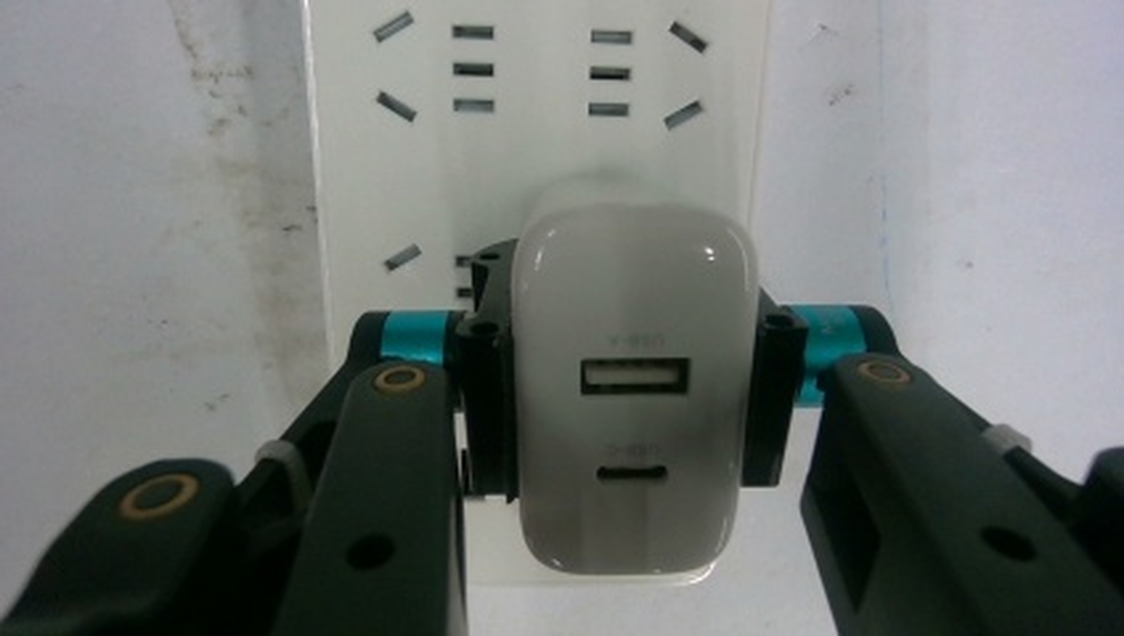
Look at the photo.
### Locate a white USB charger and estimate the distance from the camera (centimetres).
(634, 398), 8.2 centimeters

